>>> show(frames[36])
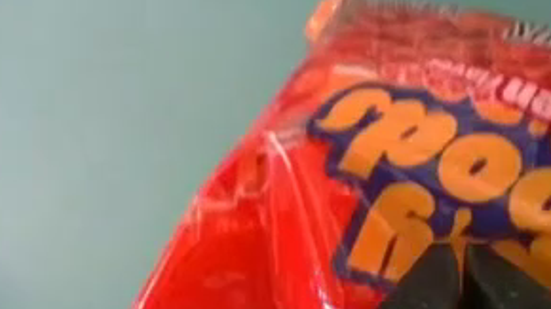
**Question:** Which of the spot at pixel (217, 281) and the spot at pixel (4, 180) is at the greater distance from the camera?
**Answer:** spot at pixel (4, 180)

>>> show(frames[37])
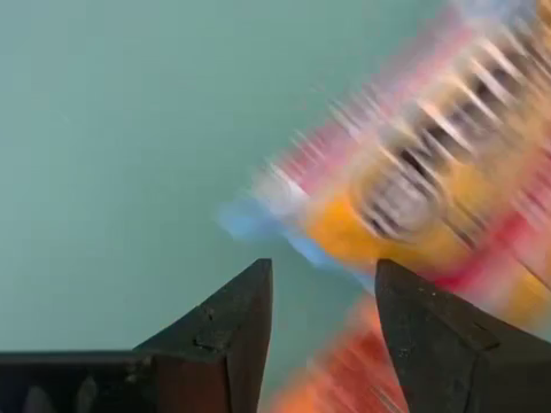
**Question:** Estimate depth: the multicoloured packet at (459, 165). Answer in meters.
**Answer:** 0.103

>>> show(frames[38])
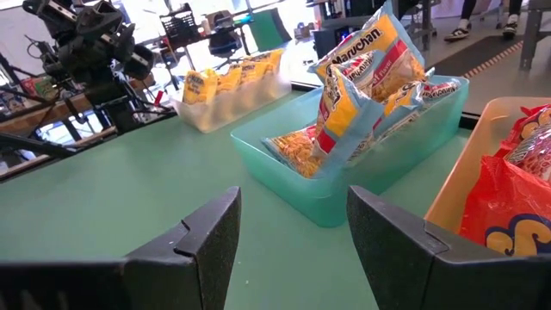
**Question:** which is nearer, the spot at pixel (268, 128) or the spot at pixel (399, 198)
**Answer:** spot at pixel (399, 198)

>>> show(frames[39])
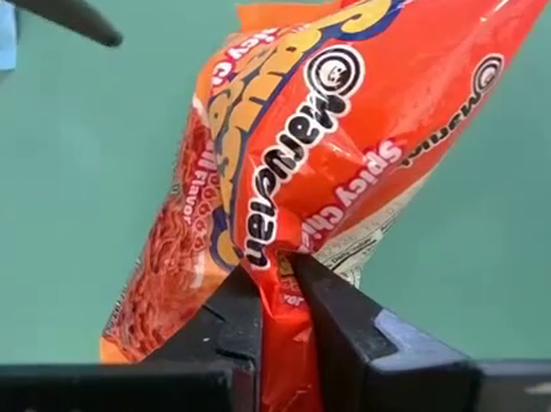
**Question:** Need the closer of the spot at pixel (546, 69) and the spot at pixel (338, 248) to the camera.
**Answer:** spot at pixel (338, 248)

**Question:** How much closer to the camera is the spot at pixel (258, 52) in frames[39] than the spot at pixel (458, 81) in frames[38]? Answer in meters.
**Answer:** 0.215

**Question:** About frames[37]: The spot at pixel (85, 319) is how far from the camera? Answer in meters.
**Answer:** 0.162

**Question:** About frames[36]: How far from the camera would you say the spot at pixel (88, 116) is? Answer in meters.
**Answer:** 0.251

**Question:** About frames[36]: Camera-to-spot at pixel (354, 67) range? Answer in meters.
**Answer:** 0.126

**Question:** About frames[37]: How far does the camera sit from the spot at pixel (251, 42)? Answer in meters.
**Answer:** 0.154

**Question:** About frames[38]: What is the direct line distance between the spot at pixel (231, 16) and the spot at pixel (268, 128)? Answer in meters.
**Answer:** 4.159

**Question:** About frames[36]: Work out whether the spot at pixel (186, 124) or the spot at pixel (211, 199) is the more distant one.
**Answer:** spot at pixel (186, 124)

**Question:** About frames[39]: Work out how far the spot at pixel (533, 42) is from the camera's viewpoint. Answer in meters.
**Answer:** 0.157

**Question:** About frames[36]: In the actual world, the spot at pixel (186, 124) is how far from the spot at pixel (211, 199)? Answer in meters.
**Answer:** 0.101

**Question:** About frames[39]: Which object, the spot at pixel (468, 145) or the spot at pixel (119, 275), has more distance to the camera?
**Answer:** spot at pixel (119, 275)

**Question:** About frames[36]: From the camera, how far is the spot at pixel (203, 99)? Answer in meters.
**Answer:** 0.222

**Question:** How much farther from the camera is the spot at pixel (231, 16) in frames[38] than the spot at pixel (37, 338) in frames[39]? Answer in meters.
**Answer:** 3.799

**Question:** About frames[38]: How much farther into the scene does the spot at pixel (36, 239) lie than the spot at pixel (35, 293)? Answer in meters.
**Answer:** 0.335

